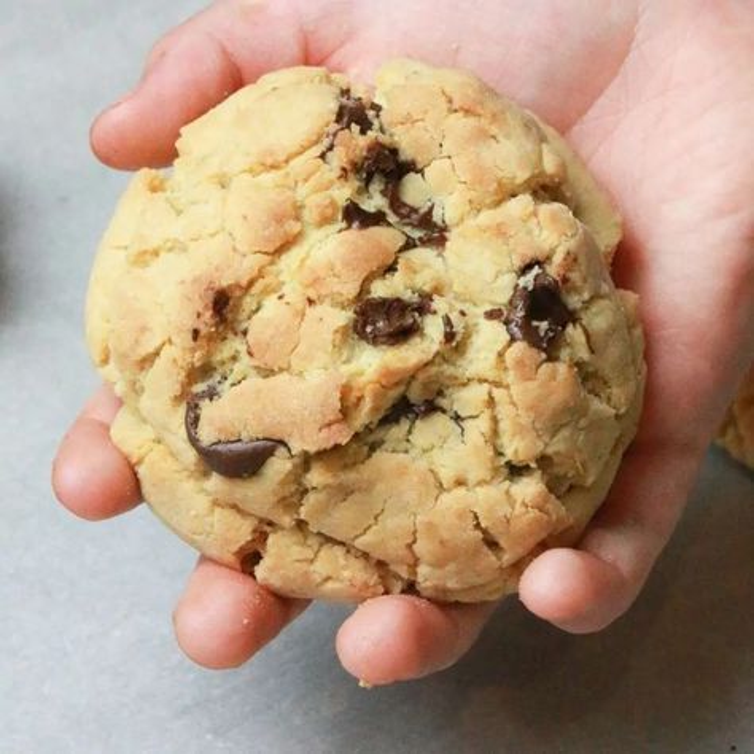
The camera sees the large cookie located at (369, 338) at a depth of 12.5 inches.
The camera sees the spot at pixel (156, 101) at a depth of 14.6 inches.
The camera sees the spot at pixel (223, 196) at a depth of 13.1 inches.
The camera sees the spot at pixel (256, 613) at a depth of 13.3 inches.
